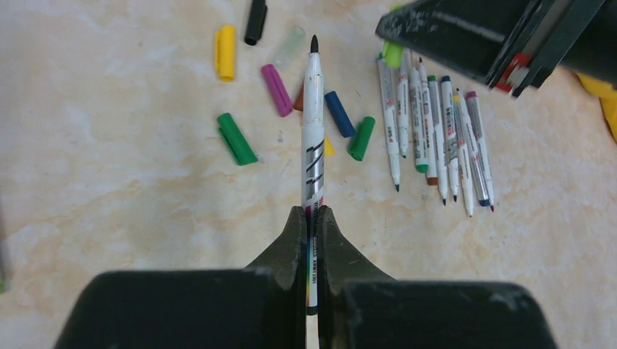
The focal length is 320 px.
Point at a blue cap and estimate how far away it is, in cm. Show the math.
Position in the image: (332, 102)
Edges: (328, 93), (350, 136)
Apparent size = √((350 - 328)² + (136 - 93)²) = 48 px
Physical size ≈ 4.1 cm
Depth = focal length · physical size / apparent size = 320 · 4.1 / 48 = 27.3 cm
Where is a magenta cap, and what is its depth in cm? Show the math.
Position in the image: (279, 94)
Edges: (266, 64), (288, 114)
Apparent size = √((288 - 266)² + (114 - 64)²) = 55 px
Physical size ≈ 4.3 cm
Depth = focal length · physical size / apparent size = 320 · 4.3 / 55 = 25.0 cm
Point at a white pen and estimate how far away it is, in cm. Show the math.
Position in the image: (393, 129)
Edges: (383, 58), (397, 191)
Apparent size = √((397 - 383)² + (191 - 58)²) = 134 px
Physical size ≈ 12.8 cm
Depth = focal length · physical size / apparent size = 320 · 12.8 / 134 = 30.6 cm
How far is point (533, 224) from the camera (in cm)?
37.4
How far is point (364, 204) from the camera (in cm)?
27.7
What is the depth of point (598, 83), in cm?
43.9
